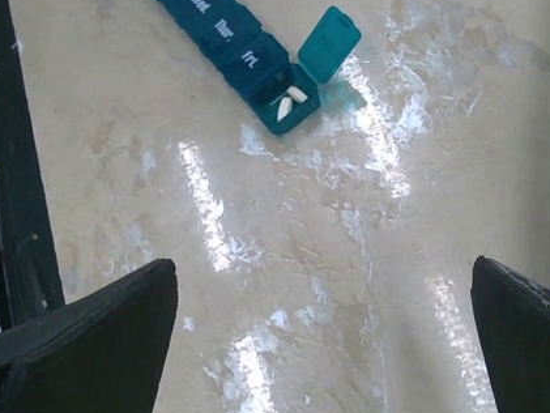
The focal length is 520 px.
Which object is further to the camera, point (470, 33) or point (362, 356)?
point (470, 33)

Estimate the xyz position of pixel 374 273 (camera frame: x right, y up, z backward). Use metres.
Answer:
(0.057, -0.038, -0.290)

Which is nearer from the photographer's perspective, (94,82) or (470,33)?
(470,33)

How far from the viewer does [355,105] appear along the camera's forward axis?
32.1cm

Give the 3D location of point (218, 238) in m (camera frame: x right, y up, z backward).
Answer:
(-0.033, -0.019, -0.316)

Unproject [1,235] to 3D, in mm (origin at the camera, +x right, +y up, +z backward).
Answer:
(-177, -19, -351)

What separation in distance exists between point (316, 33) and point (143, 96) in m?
0.128

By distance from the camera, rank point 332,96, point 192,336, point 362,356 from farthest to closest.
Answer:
point 332,96, point 192,336, point 362,356

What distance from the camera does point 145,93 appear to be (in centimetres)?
35.6

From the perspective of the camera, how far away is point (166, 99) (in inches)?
13.80

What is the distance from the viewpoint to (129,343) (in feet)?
0.380

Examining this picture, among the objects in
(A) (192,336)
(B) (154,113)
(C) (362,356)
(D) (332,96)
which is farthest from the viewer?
(B) (154,113)

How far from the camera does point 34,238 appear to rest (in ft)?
1.140

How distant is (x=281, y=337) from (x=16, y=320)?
0.169 metres

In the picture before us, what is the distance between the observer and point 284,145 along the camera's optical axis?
32.4cm

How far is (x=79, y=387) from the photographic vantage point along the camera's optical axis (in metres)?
0.093

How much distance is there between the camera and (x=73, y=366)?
0.092m

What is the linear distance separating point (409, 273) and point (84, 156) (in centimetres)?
22.4

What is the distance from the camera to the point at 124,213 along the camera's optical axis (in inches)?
13.16

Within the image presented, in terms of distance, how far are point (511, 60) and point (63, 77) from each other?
30.2 cm

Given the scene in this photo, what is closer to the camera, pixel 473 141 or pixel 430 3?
pixel 473 141

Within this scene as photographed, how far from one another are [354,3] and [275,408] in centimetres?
25.9

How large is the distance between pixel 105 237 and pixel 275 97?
0.450 ft
